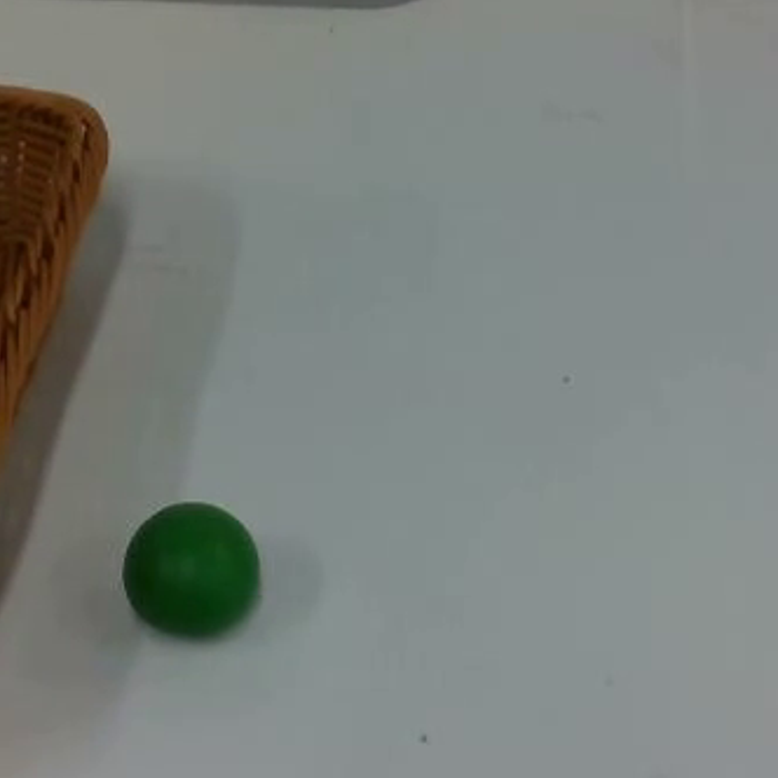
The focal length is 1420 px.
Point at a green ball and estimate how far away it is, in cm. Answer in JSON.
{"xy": [195, 568], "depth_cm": 44.4}
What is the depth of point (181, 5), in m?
0.738
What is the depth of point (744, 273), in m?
0.589
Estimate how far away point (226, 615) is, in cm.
45.3
